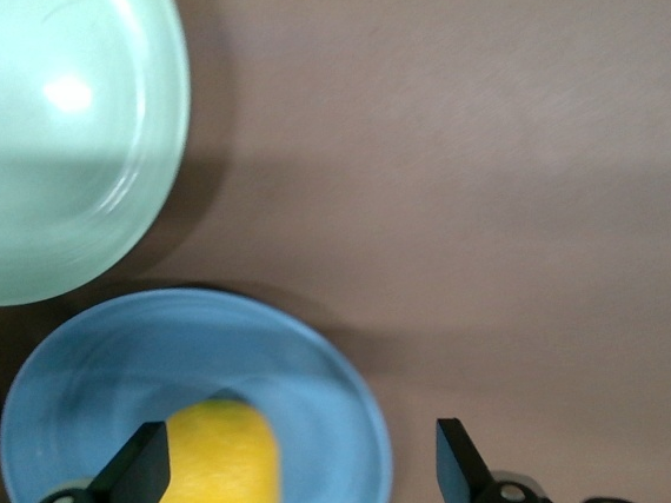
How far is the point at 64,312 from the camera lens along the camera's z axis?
0.237 meters

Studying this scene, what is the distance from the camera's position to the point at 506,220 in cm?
22.1

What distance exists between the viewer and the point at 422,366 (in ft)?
0.785

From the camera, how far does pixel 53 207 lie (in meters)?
0.220

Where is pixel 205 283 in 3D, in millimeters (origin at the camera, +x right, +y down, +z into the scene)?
(-66, 16, 231)

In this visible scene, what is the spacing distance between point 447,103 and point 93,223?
0.575ft

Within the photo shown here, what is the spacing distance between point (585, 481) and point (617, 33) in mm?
232

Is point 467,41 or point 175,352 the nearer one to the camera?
point 467,41

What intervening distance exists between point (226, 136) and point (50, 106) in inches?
3.27

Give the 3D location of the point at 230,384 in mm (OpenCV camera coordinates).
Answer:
(-55, 70, 238)

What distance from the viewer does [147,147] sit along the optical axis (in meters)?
0.207

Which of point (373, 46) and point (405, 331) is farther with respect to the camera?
point (405, 331)

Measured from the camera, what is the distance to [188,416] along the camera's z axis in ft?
0.693

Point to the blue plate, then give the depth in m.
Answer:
(307, 364), 0.230 m

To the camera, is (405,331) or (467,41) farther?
(405,331)

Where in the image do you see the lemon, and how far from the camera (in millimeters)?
[219,470], 198 millimeters

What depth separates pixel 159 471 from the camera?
0.458 feet

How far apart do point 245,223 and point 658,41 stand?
20.5cm

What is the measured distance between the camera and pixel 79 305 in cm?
23.6
